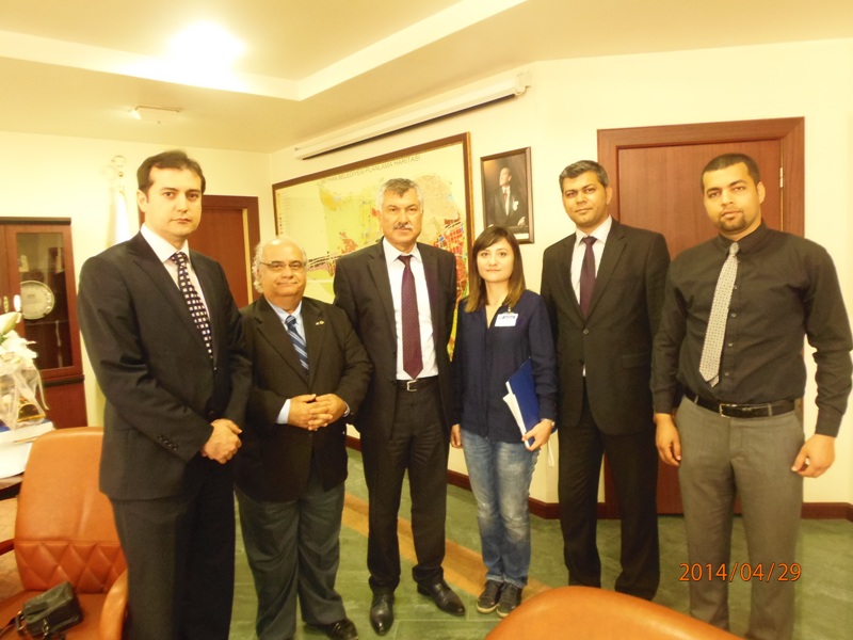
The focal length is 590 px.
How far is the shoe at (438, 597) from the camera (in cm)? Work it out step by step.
Edges: (420, 581), (464, 616)
Real span parallel to the image plane ≈ 23.6 cm
Apparent span = √((464 − 420)² + (616 − 581)²) = 56 px
Distance = focal length × real span / apparent span = 590 × 23.6 / 56 = 248.6 cm
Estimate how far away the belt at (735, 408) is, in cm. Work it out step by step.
Edges: (684, 396), (798, 406)
Real span parallel to the image plane ≈ 39.8 cm
Apparent span = √((798 − 684)² + (406 − 396)²) = 114 px
Distance = focal length × real span / apparent span = 590 × 39.8 / 114 = 206.0 cm
